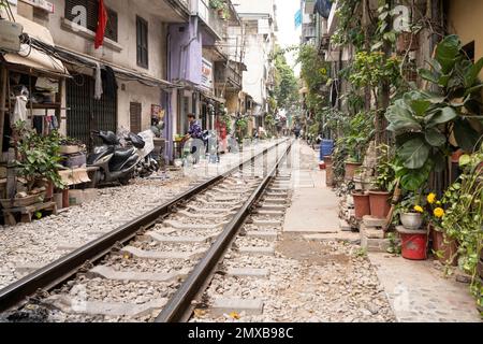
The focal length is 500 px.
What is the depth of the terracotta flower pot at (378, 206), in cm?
619.1
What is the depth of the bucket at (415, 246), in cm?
537.1
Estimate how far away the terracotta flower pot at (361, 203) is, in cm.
667.6
